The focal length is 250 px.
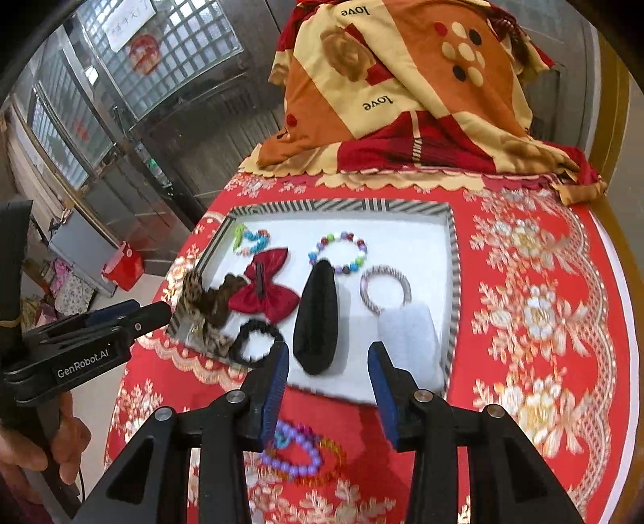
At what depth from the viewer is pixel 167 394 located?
269 millimetres

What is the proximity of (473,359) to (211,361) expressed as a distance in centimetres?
29.8

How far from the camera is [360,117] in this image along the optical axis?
1.282 feet

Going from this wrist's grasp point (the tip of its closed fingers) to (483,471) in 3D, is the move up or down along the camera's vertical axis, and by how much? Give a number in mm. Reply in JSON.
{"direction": "down", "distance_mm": 19}

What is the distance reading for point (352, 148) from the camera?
0.383 m

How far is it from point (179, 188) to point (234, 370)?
113.9 centimetres

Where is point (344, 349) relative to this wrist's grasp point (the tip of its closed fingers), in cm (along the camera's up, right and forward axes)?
(-2.7, 1.9, 11.4)

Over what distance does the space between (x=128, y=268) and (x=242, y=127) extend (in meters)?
2.003

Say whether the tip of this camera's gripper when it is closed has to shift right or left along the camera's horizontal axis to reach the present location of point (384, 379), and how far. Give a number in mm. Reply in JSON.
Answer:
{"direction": "right", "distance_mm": 22}

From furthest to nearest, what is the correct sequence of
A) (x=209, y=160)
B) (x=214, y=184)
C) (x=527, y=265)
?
(x=214, y=184)
(x=209, y=160)
(x=527, y=265)

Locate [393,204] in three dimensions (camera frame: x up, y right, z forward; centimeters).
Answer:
(10.0, 8.5, 28.7)

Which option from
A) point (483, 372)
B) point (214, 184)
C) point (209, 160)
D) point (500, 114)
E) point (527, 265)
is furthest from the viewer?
point (214, 184)

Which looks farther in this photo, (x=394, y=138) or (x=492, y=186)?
(x=394, y=138)

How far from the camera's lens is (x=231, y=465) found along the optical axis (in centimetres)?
4.9

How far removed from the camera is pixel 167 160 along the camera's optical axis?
0.869m

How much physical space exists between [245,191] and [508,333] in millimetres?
505

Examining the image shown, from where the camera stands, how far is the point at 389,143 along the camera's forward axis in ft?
1.201

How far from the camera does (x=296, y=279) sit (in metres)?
0.304

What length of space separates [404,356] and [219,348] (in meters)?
0.196

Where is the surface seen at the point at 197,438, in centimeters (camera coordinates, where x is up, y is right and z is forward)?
(-5.1, -4.3, 6.4)

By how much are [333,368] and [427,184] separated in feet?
0.973

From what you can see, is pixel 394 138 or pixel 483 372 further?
pixel 394 138

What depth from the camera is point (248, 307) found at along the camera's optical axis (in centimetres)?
27.7

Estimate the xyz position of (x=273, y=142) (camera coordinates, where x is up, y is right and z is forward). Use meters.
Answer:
(0.326, -0.118, 0.491)

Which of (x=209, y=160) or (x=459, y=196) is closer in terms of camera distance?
(x=459, y=196)

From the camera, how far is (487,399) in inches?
6.93

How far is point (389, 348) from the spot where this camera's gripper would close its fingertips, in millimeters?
90
